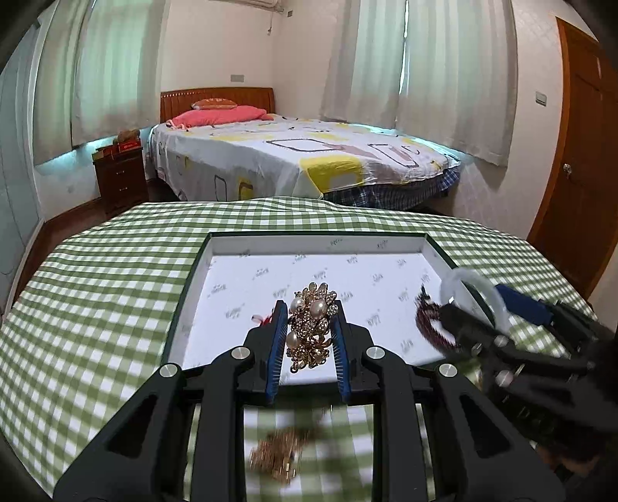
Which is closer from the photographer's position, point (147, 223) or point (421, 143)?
point (147, 223)

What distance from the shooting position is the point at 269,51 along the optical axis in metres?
2.10

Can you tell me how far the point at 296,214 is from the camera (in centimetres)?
43.1

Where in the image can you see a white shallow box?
(231,278)

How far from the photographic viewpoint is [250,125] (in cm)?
147.4

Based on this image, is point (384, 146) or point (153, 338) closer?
point (153, 338)

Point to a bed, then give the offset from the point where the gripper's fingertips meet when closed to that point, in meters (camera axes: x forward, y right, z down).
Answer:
(309, 154), offset (0.490, 0.000, -0.296)

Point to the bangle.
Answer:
(469, 285)

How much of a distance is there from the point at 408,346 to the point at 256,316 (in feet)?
0.53

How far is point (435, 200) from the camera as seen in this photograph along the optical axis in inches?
64.08

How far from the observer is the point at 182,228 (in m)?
0.37

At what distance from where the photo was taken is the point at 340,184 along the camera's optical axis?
0.61 m

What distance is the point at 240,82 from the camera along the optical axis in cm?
212.5

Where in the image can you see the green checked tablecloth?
[96,290]

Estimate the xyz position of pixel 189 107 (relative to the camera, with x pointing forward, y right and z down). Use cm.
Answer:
(183.3, -118.5, -140.8)

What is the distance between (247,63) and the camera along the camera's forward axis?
2.04 metres

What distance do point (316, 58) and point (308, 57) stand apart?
13.4 cm

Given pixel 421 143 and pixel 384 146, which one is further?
pixel 421 143

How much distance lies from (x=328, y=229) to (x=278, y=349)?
32.7 centimetres

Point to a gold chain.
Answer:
[278, 455]

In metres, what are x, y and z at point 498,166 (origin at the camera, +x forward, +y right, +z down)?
(1.183, 1.300, -0.570)

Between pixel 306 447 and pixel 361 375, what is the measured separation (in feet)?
0.40
